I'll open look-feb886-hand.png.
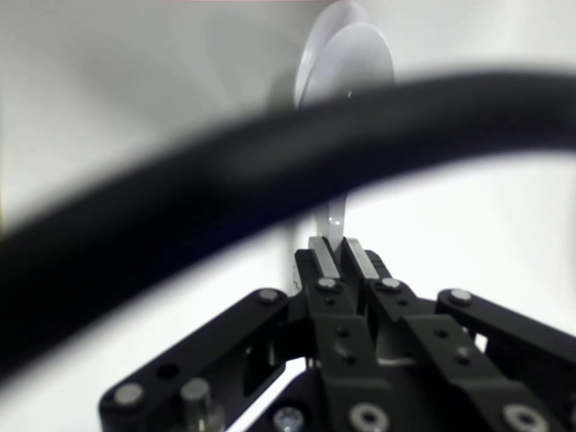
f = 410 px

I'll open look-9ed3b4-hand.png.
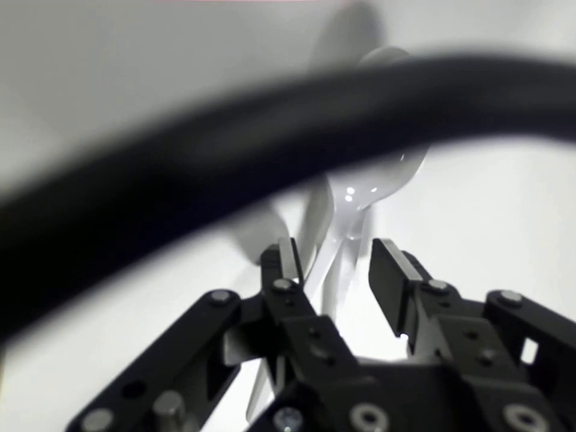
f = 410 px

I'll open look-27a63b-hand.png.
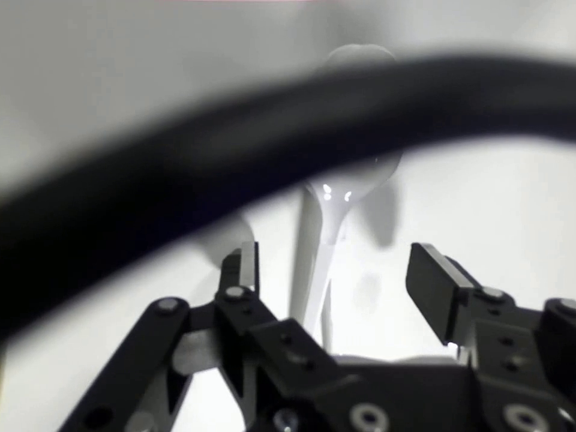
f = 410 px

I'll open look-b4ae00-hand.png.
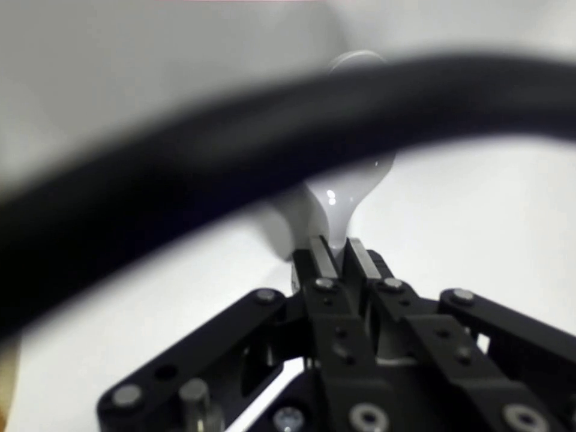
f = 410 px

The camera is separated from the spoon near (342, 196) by seventeen centimetres.
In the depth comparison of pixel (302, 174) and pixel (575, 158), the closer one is pixel (302, 174).
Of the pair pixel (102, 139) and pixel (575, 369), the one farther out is pixel (102, 139).
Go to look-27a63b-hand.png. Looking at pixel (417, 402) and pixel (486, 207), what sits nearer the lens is pixel (417, 402).
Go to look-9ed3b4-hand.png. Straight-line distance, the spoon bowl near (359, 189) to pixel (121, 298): ten centimetres.
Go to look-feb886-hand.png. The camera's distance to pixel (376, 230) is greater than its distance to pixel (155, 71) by four centimetres.
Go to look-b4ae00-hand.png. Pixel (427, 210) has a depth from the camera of eighteen centimetres.
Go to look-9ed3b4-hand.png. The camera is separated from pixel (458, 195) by eighteen centimetres.
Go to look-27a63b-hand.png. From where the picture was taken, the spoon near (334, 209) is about seventeen centimetres away.
